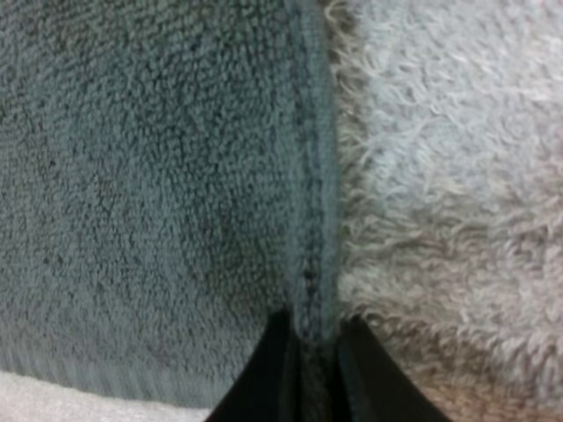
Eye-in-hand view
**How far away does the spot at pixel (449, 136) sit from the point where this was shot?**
9.2 cm

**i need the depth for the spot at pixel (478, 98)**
8.8 cm

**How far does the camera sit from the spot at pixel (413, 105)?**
9.4 cm

